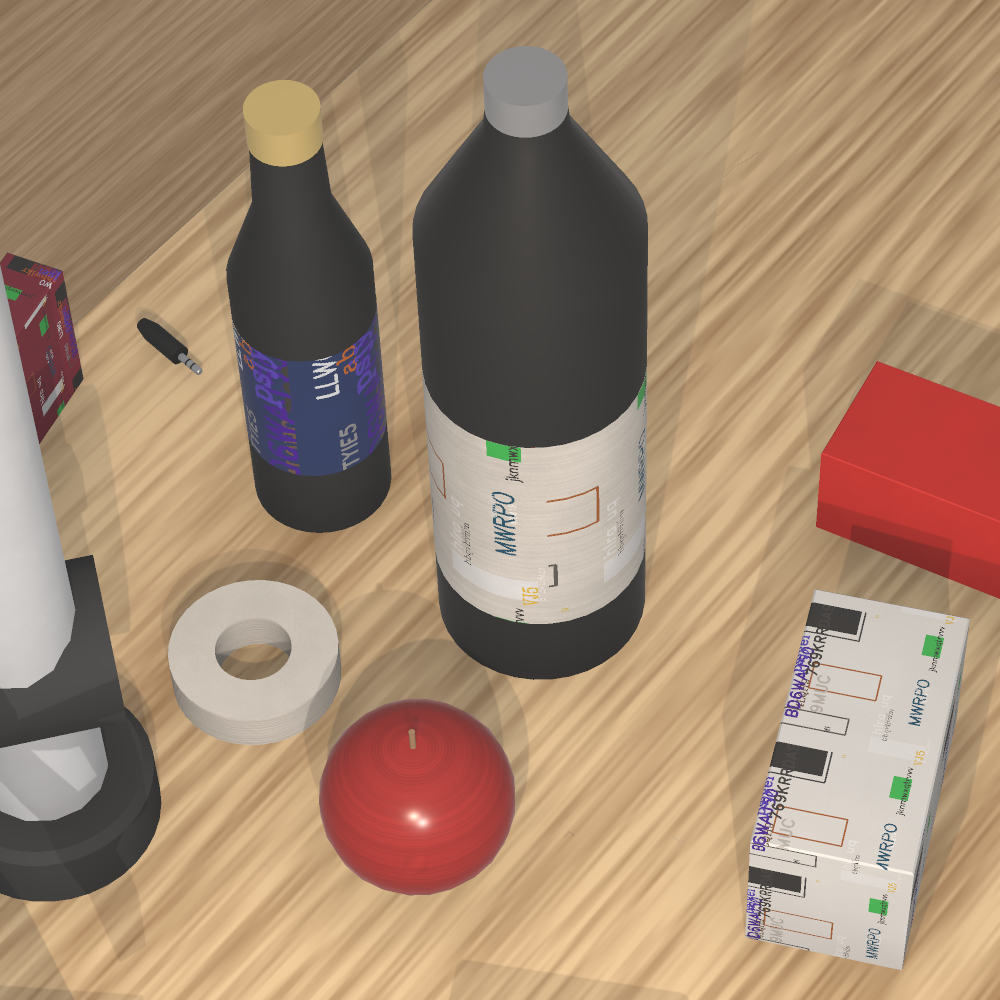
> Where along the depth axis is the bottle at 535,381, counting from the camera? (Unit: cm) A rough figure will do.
128 cm
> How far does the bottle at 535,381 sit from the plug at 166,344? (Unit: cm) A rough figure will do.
31 cm
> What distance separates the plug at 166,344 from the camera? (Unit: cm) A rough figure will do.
154 cm
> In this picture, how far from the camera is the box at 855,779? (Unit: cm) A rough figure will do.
131 cm
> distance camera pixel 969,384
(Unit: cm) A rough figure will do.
152 cm
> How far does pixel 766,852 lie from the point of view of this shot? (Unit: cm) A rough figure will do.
130 cm
